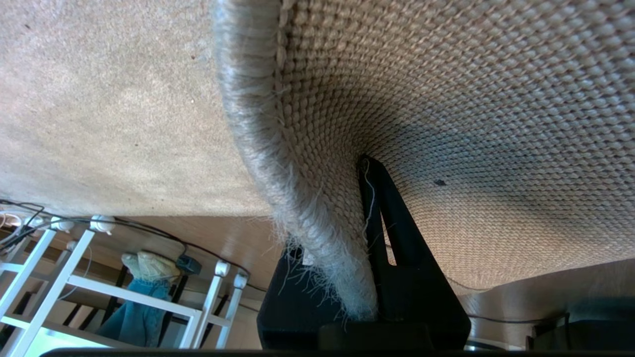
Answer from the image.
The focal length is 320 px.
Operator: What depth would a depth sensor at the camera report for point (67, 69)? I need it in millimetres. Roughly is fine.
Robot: 283
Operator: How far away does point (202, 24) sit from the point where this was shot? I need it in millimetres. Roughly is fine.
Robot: 214
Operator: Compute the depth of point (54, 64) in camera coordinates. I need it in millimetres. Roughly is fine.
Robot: 280
